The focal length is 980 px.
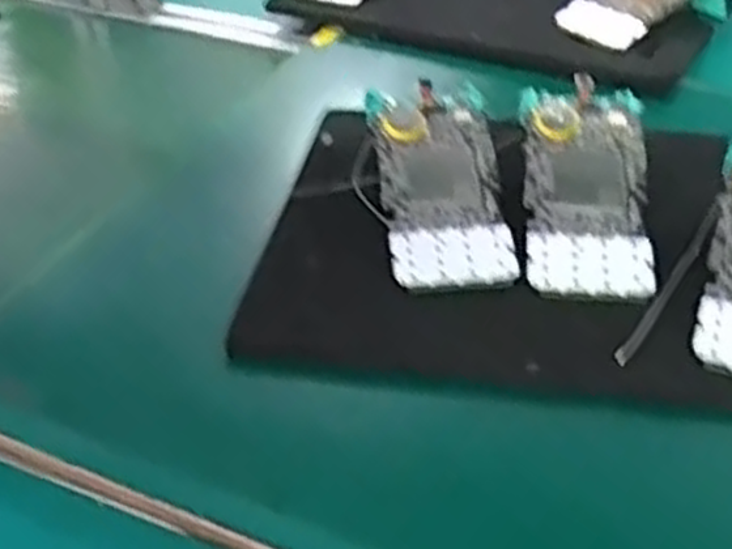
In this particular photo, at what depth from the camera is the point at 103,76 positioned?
3.090 feet

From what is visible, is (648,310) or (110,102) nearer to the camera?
(648,310)

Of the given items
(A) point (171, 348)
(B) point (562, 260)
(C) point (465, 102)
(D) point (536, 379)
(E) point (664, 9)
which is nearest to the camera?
(D) point (536, 379)

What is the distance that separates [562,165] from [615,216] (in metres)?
0.05

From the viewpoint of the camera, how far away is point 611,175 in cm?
55.2

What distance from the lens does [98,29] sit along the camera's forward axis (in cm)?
92.3

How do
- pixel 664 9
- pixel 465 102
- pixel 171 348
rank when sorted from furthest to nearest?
pixel 664 9 > pixel 171 348 > pixel 465 102

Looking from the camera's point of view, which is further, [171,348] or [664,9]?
[664,9]

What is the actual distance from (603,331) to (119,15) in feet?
1.94

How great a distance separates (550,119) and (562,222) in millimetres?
76

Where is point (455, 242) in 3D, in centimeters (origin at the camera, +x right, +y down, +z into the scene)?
(4.9, -1.8, 54.0)

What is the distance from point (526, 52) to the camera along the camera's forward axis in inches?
31.71

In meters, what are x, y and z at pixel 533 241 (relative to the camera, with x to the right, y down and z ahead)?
(0.092, -0.018, 0.537)

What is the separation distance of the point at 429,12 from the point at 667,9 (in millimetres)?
202

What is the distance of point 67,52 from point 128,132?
0.10m

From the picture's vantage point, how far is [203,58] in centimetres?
95.7

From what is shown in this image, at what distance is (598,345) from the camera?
0.48 metres

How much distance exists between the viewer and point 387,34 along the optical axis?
0.84 metres

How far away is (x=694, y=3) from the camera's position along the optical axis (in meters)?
0.83

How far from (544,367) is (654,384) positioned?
5.3 centimetres

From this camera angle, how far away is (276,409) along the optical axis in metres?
0.48

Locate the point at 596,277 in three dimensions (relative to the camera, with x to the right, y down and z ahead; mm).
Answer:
(123, 2, 521)

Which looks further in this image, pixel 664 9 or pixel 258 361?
pixel 664 9
